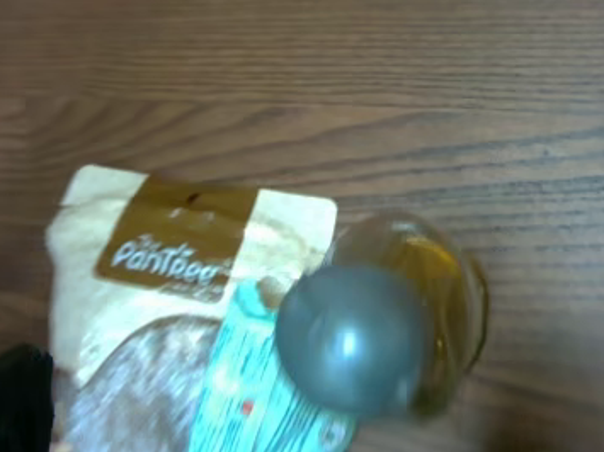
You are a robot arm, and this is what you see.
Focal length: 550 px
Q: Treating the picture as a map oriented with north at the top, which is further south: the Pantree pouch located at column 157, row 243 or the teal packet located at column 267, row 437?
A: the teal packet
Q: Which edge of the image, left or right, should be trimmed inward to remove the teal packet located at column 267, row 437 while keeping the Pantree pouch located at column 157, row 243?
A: right
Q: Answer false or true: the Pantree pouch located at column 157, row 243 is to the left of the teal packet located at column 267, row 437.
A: true
